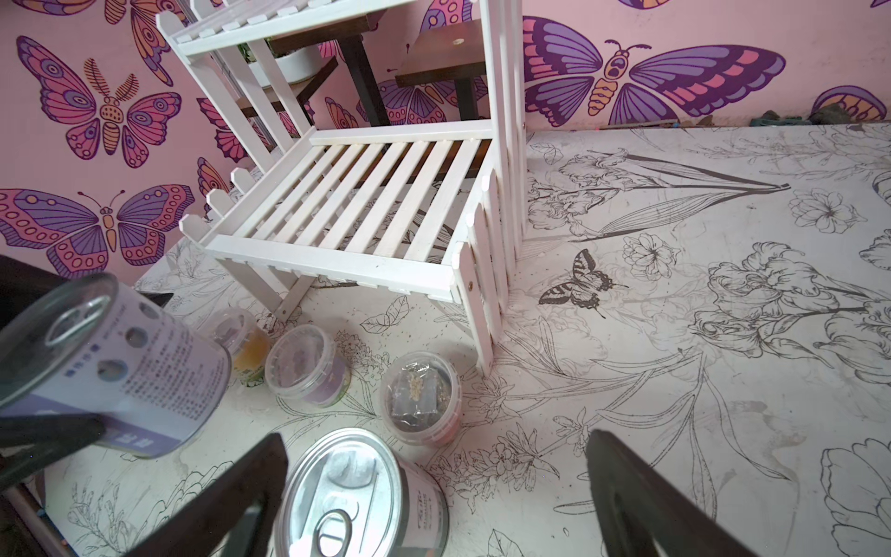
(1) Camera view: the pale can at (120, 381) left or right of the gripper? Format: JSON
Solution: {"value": "left"}
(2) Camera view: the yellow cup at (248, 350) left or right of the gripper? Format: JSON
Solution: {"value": "left"}
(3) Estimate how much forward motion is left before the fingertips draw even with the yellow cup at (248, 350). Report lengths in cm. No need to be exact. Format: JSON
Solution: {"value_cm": 22}
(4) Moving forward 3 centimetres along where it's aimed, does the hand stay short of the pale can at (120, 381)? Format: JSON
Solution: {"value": true}
